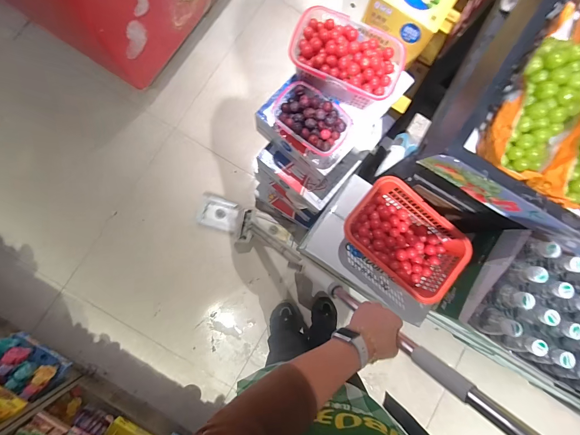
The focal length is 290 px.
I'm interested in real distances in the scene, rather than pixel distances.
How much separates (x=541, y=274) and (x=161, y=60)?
4.563ft

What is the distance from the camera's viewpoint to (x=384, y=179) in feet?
2.415

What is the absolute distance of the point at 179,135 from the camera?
1.273m

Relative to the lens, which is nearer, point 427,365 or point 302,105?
point 427,365

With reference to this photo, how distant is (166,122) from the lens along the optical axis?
126.1cm

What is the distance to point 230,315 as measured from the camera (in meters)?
1.230

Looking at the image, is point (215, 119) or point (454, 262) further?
point (215, 119)

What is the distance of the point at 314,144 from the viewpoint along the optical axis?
0.774 m

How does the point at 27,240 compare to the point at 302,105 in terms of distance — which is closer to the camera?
the point at 302,105

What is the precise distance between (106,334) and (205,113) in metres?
1.007

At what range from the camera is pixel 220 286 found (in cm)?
128.2

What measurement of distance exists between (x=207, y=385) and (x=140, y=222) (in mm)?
723

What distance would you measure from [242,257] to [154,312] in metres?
0.423

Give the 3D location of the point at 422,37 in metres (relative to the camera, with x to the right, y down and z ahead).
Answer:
(0.395, -0.536, 0.876)

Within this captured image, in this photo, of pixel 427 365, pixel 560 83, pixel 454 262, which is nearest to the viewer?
pixel 427 365

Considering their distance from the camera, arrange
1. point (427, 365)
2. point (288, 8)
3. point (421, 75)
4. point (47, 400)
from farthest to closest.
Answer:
point (288, 8)
point (421, 75)
point (47, 400)
point (427, 365)

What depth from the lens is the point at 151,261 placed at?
1.237m

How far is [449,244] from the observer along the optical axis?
79.2 centimetres

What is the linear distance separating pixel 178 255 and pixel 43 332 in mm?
597

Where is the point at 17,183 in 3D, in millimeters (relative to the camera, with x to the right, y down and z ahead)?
(-1132, -139, 1220)

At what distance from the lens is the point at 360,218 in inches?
30.68

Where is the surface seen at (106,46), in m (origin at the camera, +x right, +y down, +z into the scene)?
(-0.618, -0.576, 0.992)

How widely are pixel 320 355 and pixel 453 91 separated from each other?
0.678 meters
